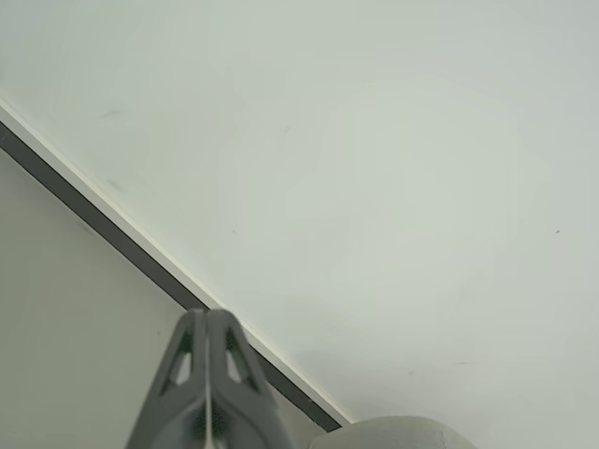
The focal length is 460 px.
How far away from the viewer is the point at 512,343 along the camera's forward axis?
0.939 metres

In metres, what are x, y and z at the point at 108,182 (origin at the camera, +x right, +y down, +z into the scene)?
(-0.327, -0.077, 0.761)

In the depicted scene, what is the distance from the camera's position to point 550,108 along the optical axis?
73.6 cm

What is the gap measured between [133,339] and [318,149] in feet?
1.416

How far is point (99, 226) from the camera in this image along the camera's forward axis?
0.793m

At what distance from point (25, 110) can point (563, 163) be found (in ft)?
2.732

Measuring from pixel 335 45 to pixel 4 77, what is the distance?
0.504m

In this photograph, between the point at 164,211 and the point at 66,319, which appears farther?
the point at 164,211

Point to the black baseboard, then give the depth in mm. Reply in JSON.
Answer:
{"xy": [84, 212], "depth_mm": 778}

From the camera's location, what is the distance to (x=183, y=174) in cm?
75.8

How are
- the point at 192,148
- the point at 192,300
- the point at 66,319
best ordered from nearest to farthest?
the point at 66,319
the point at 192,148
the point at 192,300

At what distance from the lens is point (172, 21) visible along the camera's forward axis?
0.653m

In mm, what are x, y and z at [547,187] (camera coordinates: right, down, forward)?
(368, -52, 791)

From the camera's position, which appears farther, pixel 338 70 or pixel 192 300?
pixel 192 300

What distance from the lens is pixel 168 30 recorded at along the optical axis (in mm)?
658

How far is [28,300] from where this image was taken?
584mm

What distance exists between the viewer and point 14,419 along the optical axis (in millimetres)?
465

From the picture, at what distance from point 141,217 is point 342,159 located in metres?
0.356
